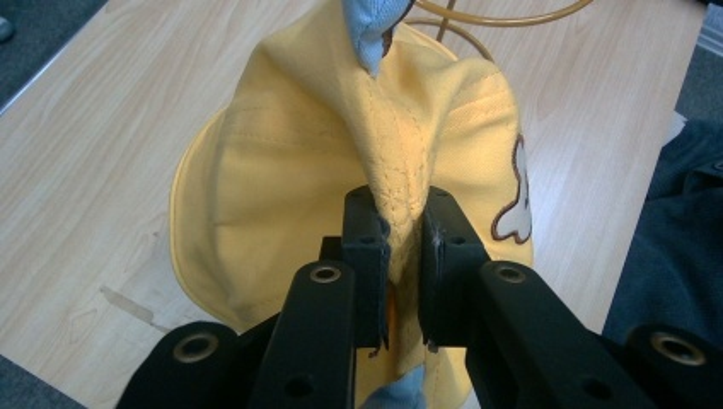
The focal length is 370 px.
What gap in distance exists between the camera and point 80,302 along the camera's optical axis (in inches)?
12.59

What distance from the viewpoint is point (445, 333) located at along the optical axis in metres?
0.082

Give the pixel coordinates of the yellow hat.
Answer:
(358, 145)

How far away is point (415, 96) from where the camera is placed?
112mm

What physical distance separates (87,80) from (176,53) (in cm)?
9.3

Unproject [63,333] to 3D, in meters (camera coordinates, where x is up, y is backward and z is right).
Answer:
(-0.110, -0.312, -0.252)

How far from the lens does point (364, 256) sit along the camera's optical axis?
80 millimetres

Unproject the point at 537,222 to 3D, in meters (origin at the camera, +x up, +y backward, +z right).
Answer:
(-0.018, -0.359, 0.174)

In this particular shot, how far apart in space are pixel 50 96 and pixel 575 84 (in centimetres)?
55.3

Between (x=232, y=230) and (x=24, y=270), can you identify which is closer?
(x=232, y=230)

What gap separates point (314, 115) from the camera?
0.427 ft

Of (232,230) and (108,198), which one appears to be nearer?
(232,230)

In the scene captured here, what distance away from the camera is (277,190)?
0.469 feet

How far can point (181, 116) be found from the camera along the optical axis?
0.372m

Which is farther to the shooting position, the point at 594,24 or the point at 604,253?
the point at 594,24

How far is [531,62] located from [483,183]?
34.4 centimetres

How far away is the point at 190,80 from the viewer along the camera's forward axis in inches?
15.08
